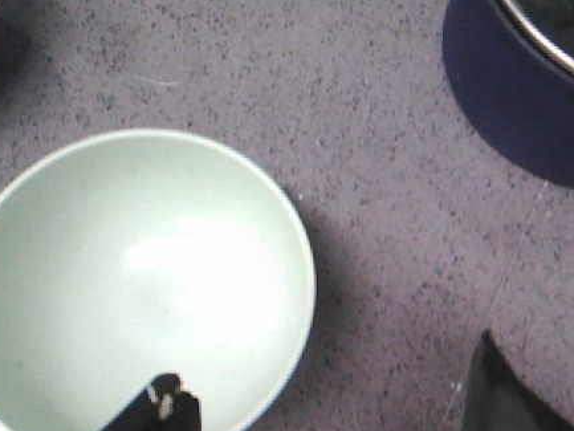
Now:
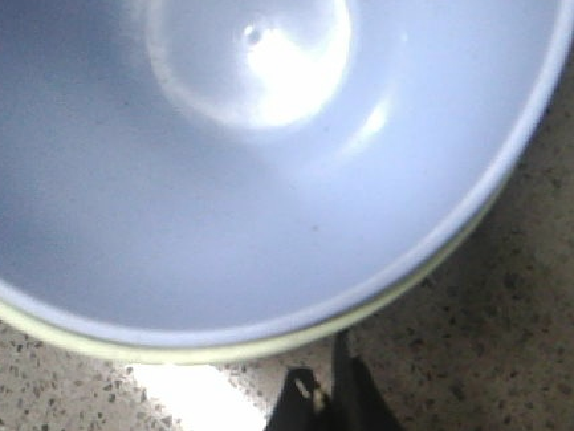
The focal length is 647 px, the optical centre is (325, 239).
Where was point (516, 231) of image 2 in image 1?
[324, 335]
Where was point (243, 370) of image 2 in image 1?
out of view
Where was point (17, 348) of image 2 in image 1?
out of view
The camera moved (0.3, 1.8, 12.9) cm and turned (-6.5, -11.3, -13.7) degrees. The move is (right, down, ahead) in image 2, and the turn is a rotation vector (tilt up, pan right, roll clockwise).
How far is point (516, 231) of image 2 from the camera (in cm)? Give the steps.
Same point in image 1: (324, 335)
Lens distortion: small
Without the rotation = (324, 335) rotated by (6.5, 11.3, 13.7) degrees = (437, 275)
Disparity in x = 437 - 516 = -79 px
Pixels from centre = 437 - 325 = 112 px
Depth = (focal length * move right - pixels from centre * move ahead) / disparity = (647 * 0.3 - 112 * 12.9) / (-79) = (194.1 - 1444.8) / (-79) = -1250.7 / (-79) = 15.8 cm
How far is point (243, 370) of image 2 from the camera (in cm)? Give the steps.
Same point in image 1: out of view, so can't triangulate
Depth: about 16.1 cm
